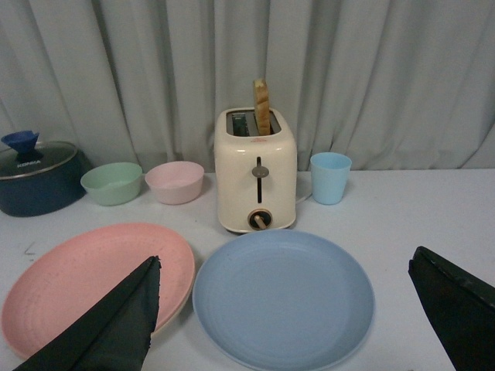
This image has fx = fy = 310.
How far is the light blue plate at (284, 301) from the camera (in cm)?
37.3
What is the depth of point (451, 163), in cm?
70.1
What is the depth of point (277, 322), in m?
0.371
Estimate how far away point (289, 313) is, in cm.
38.2
